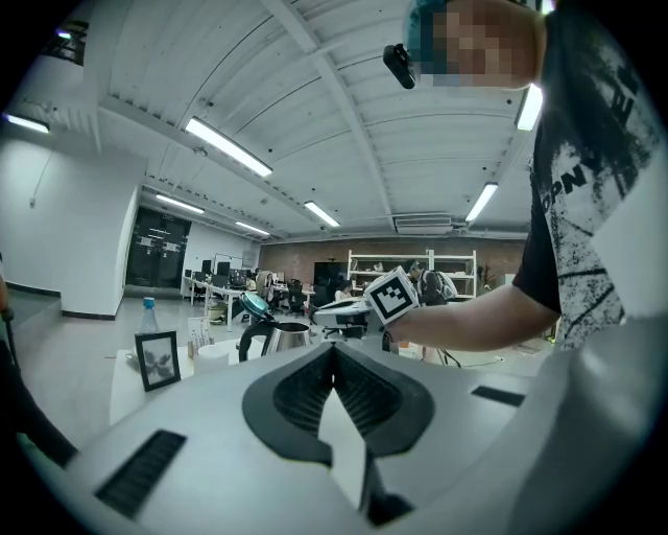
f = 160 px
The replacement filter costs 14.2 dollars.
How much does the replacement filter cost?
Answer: 14.2 dollars
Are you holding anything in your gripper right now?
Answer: No, I don't see any object held in my gripper.
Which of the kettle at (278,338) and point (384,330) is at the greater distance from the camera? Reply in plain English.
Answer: The farther one is the kettle at (278,338).
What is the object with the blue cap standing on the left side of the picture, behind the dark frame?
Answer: It is a clear plastic bottle.
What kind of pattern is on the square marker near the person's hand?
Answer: Black and white blocks
